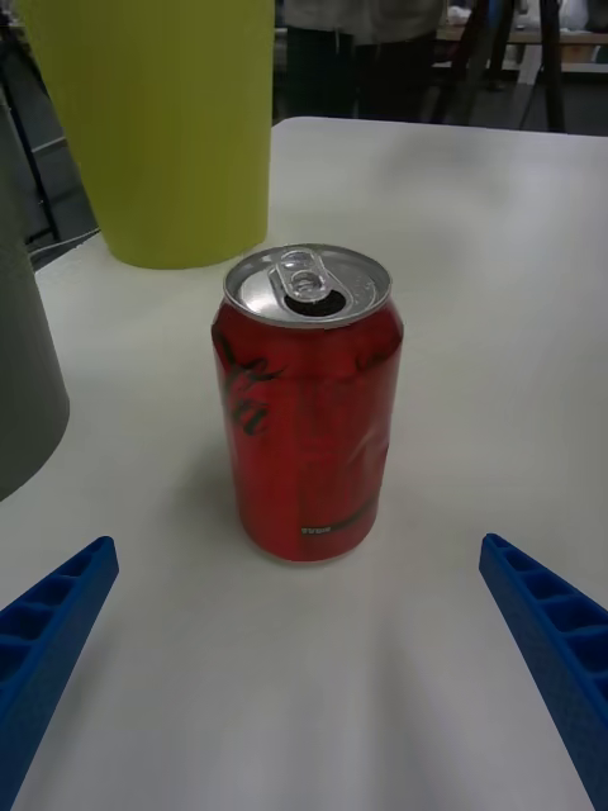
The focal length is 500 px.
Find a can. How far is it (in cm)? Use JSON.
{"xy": [308, 404], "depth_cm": 16.0}
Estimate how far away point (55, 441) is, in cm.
28.1
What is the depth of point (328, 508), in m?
0.198
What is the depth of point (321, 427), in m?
0.167
